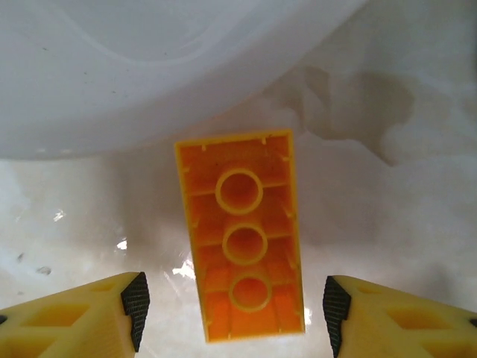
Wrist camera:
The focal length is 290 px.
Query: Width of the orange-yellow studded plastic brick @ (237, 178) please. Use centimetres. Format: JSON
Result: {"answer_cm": 3}
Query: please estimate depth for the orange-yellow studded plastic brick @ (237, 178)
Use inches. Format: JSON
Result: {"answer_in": 4}
